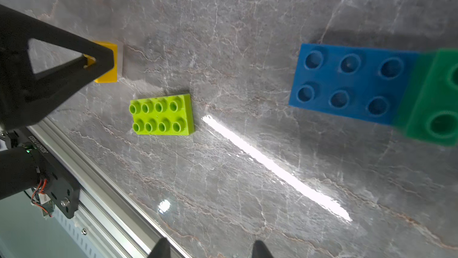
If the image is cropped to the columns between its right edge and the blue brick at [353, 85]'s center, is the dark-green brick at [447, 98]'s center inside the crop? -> yes
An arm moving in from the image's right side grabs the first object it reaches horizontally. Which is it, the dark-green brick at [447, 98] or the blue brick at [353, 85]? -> the dark-green brick
